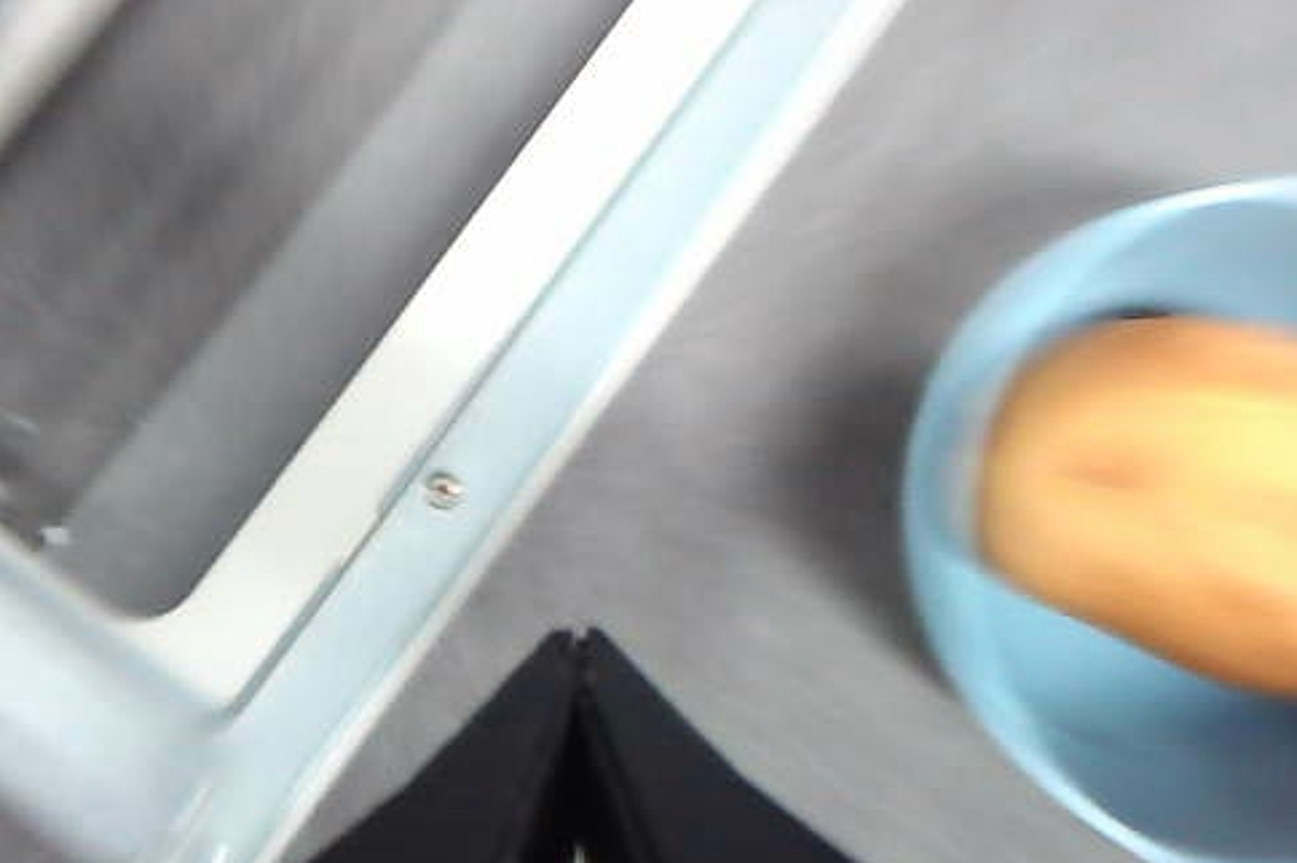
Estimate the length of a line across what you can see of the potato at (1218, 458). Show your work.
Physical size: about 6.2 cm
Edge pixels: (1182, 662), (1242, 324)
Size in the image = sqrt((1242 - 1182)^2 + (662 - 324)^2) = 343 px
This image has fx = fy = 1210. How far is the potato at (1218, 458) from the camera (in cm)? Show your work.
Distance from the camera = focal length * physical size / size in the image = 1210 * 6.2 / 343 = 21.9 cm
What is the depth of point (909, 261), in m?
0.276
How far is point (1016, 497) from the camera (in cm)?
21.8
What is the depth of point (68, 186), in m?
0.285
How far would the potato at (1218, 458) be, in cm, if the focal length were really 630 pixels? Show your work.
Distance from the camera = focal length * physical size / size in the image = 630 * 6.2 / 343 = 11.4 cm
